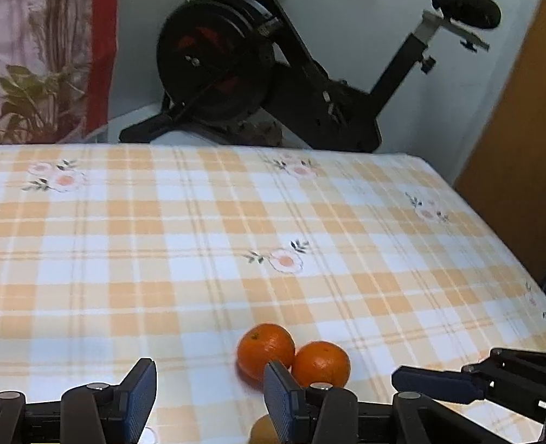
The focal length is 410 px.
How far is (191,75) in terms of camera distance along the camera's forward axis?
4.468 feet

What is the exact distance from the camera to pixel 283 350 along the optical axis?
0.244 metres

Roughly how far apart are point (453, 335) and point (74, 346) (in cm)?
31.9

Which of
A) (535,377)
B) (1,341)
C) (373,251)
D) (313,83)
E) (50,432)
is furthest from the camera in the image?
(313,83)

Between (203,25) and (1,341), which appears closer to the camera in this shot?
(1,341)

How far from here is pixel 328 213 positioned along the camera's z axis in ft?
1.418

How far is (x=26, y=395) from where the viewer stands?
0.195m

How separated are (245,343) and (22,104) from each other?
2.403 feet

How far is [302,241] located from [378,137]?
37.40 inches

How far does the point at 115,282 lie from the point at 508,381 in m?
0.276

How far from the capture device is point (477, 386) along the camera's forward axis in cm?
19.9

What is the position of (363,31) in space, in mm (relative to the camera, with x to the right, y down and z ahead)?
(334, -666, 1288)

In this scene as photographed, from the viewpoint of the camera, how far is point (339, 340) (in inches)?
11.88

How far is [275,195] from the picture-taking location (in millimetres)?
432

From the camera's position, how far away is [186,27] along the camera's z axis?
4.196ft

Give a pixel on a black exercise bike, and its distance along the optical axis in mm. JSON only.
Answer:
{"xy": [271, 67], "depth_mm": 1245}

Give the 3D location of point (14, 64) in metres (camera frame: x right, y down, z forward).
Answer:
(-0.477, -0.323, 0.624)

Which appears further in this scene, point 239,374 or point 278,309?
point 278,309
